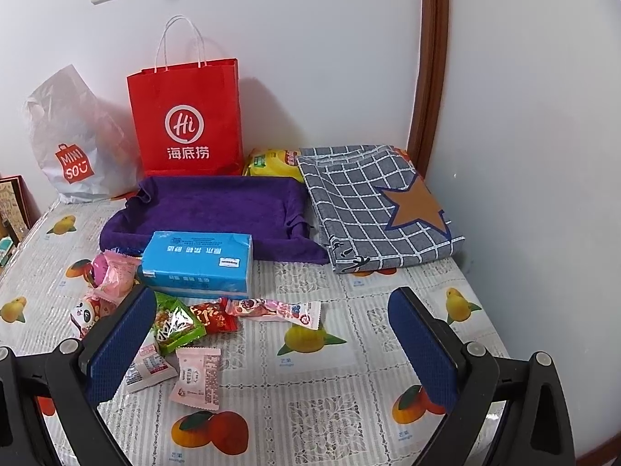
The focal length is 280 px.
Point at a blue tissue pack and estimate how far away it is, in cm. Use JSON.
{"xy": [181, 263], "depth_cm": 35.7}
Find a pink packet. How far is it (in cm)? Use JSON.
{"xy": [197, 388], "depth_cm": 25.1}
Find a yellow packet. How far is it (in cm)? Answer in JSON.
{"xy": [265, 162], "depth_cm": 62.9}
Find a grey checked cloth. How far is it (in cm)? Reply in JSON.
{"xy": [351, 180], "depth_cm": 59.0}
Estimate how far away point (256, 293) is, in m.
0.389
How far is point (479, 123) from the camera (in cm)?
45.9
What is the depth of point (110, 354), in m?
0.067
